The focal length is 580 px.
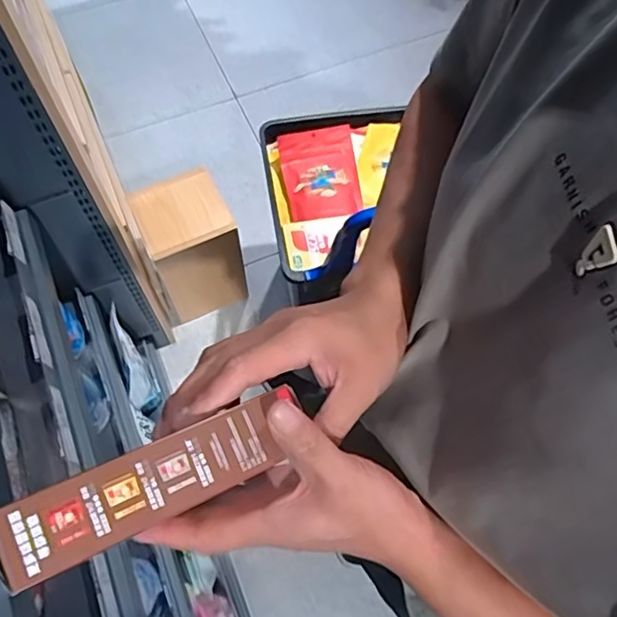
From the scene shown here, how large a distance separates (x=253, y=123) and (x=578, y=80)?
1.767m

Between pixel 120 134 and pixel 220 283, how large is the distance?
0.685 meters

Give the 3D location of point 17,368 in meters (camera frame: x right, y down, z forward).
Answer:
(-0.385, 0.080, 0.767)

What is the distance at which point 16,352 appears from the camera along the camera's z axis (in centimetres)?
77.8

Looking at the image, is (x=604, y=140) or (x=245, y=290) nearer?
(x=604, y=140)

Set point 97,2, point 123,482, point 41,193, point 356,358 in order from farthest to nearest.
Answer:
point 97,2 → point 41,193 → point 356,358 → point 123,482

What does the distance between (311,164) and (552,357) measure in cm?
93.6

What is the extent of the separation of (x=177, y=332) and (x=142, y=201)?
41.1 centimetres

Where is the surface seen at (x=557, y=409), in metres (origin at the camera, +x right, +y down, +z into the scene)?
(0.111, 0.045, 0.258)

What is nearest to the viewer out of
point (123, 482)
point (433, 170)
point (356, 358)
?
point (123, 482)

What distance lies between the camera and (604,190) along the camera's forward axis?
0.795ft

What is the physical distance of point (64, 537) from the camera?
258mm

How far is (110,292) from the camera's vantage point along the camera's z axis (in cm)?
120.2

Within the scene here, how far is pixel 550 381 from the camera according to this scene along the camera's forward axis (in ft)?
0.866

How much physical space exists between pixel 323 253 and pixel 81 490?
756 mm

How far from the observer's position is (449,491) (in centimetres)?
32.8

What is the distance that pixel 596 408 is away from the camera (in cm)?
24.2

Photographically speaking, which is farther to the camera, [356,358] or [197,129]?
[197,129]

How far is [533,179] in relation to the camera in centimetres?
27.8

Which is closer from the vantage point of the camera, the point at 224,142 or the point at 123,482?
the point at 123,482

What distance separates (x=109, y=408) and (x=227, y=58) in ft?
4.921

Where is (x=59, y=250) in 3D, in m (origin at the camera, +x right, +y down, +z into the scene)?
(-0.439, -0.102, 1.022)

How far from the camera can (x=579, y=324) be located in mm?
252
